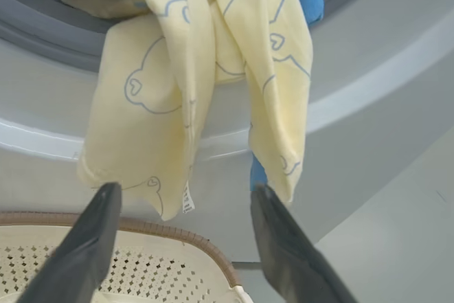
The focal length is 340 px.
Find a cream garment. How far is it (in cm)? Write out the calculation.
Pixel: (216, 29)
Endpoints: (98, 82), (311, 46)
Size in the image = sqrt((311 - 98)^2 + (82 - 46)^2) = 216 px
True size: about 12.7 cm
Depth = focal length * true size / size in the image = 340 * 12.7 / 216 = 20.0 cm
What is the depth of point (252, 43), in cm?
19.2
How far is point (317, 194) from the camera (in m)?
0.353
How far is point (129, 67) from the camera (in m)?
0.194
